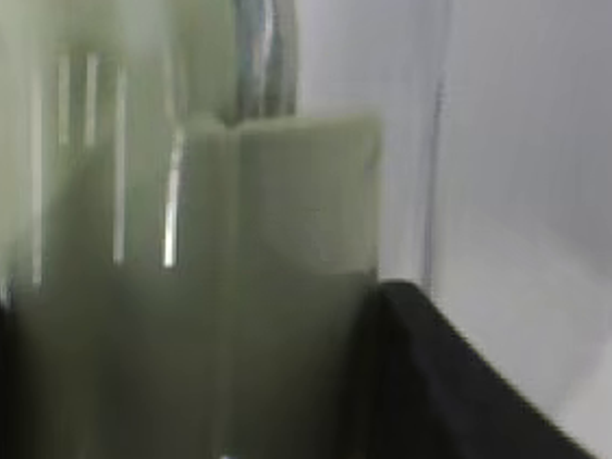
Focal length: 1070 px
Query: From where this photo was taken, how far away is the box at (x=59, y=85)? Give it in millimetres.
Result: 96
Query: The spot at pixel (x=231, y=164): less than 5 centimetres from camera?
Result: no
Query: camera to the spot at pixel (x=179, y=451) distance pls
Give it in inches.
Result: 3.9
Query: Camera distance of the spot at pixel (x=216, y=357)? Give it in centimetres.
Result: 9.6
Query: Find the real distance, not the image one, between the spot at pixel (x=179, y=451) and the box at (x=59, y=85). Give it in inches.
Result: 1.4
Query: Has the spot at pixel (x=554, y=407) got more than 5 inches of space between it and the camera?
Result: yes
